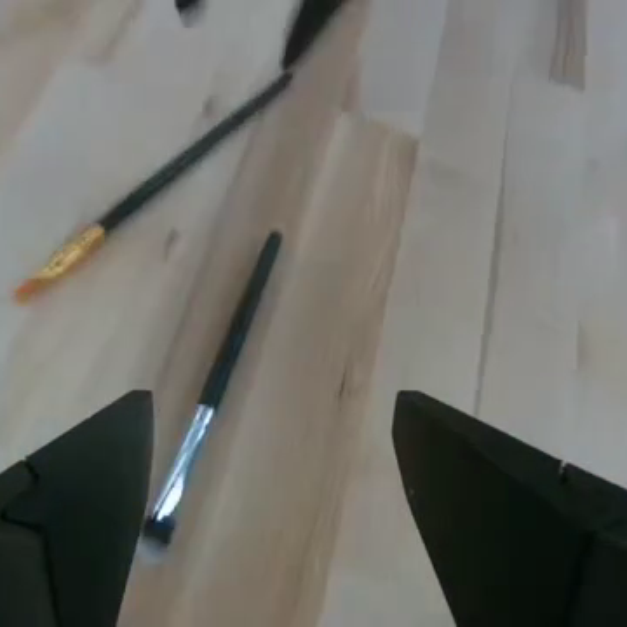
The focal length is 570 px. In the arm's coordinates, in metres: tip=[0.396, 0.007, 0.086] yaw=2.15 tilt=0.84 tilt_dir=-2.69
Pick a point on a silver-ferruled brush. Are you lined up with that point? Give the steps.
Silver-ferruled brush: pixel (215, 384)
Going straight down, the gripper lands at: (225, 503)
Gap right in the image ≈ -0.004 m
Gap up in the image ≈ 0.041 m
Image right, in the arm's axes = (cos(yaw), sin(yaw)) = (cos(2.15), sin(2.15)) = (-0.547, 0.837)
Image up, in the arm's axes = (-sin(yaw), cos(yaw)) = (-0.837, -0.547)
Move = gap right · image right + gap up · image up = -0.004 · (-0.547, 0.837) + 0.041 · (-0.837, -0.547) = (-0.032, -0.026) m
New position = tip + move = (0.396, 0.007) + (-0.032, -0.026) = (0.364, -0.019) m
Distance to move = √((-0.032)² + (-0.026)²) = 0.041 m
Lined up (within 0.02 m)? 0.041 ≥ 0.02, so no
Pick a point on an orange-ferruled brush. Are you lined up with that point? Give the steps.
Orange-ferruled brush: pixel (148, 187)
Going straight down, the gripper lands at: (225, 503)
Gap right in the image ≈ -0.035 m
Gap up in the image ≈ 0.128 m
Image right, in the arm's axes = (cos(yaw), sin(yaw)) = (cos(2.15), sin(2.15)) = (-0.547, 0.837)
Image up, in the arm's axes = (-sin(yaw), cos(yaw)) = (-0.837, -0.547)
Move = gap right · image right + gap up · image up = -0.035 · (-0.547, 0.837) + 0.128 · (-0.837, -0.547) = (-0.088, -0.099) m
New position = tip + move = (0.396, 0.007) + (-0.088, -0.099) = (0.308, -0.092) m
Distance to move = √((-0.088)² + (-0.099)²) = 0.132 m
Lined up (within 0.02 m)? 0.132 ≥ 0.02, so no
